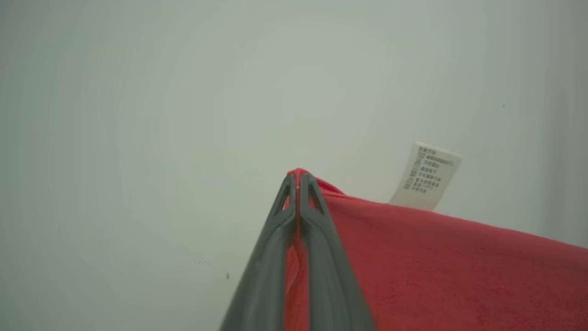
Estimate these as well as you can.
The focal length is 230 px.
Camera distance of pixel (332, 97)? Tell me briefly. Maybe 374 millimetres.
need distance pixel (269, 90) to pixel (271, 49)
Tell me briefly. About 69 millimetres.
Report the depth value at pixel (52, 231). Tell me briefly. Close to 262 millimetres.
